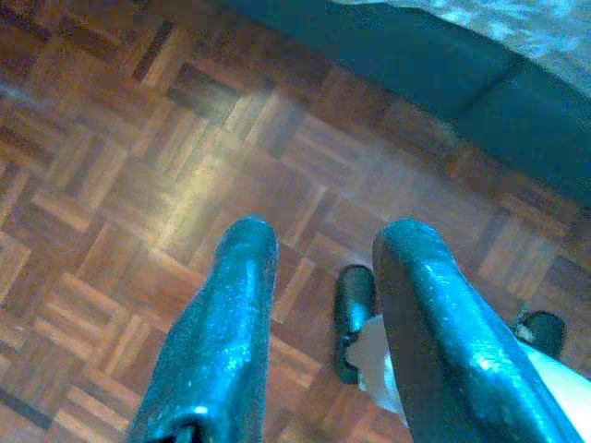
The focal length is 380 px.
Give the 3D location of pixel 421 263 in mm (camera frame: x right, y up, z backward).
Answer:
(25, -8, -74)

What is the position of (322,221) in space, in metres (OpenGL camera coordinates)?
(0.045, 0.001, -0.659)

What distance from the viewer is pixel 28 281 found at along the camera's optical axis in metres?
0.68

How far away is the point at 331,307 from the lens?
66.4 cm

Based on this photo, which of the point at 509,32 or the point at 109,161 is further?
the point at 109,161

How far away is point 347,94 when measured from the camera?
2.154ft

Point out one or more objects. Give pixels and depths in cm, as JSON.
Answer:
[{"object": "parquet floor", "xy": [138, 184], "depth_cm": 66.6}]

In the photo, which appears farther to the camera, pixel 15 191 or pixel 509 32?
pixel 15 191

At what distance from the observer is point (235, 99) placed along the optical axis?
0.66m

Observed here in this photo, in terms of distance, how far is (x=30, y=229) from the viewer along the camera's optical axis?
67.9 centimetres

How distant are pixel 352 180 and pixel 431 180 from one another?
141mm

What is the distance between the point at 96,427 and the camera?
68.3 centimetres

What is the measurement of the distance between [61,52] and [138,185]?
28.3 cm

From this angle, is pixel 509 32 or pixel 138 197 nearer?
pixel 509 32

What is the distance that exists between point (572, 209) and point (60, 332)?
3.121 feet

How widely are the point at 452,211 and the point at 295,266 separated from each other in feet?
0.96

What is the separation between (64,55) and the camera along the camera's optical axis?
2.207ft

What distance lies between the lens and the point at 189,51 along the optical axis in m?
0.66
